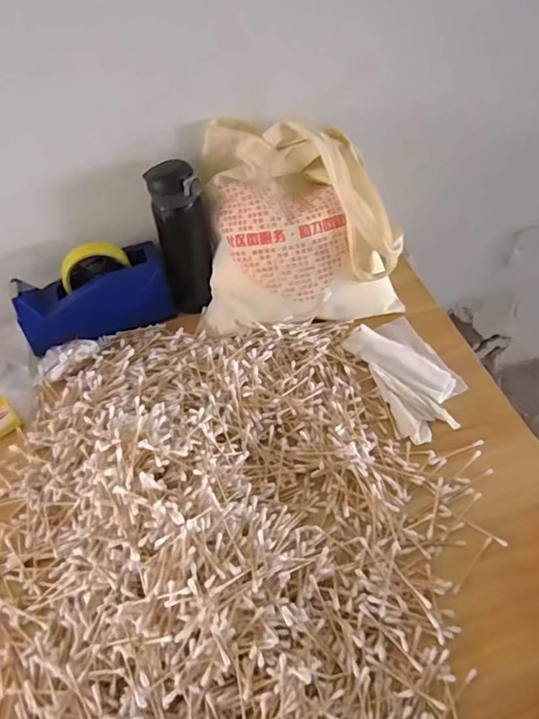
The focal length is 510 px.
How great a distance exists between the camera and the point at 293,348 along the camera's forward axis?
67.4 centimetres

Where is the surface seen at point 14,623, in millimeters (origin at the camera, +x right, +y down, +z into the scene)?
(-246, 255, 491)

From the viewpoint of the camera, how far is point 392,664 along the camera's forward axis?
17.82 inches

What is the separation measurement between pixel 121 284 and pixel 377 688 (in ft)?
1.74

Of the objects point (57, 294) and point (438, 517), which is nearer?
point (438, 517)

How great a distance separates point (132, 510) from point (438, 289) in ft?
3.35

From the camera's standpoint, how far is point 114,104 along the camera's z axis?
0.62 metres

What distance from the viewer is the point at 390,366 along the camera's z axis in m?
0.66

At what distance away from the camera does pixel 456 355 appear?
0.71 metres

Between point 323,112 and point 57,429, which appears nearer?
point 57,429

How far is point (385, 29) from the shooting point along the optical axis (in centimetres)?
99.0

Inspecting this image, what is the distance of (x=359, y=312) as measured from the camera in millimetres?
722

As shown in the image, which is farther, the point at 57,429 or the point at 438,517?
the point at 57,429

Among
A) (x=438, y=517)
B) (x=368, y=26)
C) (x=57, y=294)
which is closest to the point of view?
(x=438, y=517)

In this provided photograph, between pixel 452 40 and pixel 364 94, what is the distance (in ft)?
0.69

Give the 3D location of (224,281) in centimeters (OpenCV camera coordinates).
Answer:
(-6.1, -10.6, 68.5)

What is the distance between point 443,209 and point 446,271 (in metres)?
0.15

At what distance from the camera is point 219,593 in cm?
44.4

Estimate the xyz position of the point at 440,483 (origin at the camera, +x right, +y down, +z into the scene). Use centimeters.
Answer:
(18.9, 13.7, 56.2)

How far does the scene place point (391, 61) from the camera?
1025mm

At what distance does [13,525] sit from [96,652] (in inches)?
6.98

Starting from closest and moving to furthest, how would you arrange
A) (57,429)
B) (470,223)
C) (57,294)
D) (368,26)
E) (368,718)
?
1. (368,718)
2. (57,429)
3. (57,294)
4. (368,26)
5. (470,223)

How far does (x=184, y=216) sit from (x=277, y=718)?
538mm
